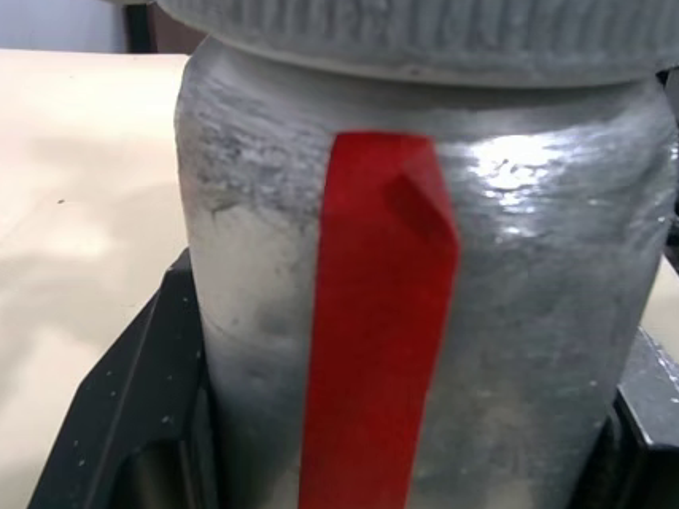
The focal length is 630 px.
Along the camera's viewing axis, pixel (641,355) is 70mm out.
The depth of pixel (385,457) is 58mm.
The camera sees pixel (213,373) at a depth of 64mm.
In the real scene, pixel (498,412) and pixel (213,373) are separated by 28mm, point to point.
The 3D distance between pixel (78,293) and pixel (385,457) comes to 262mm.
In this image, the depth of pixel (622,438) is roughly 62mm.
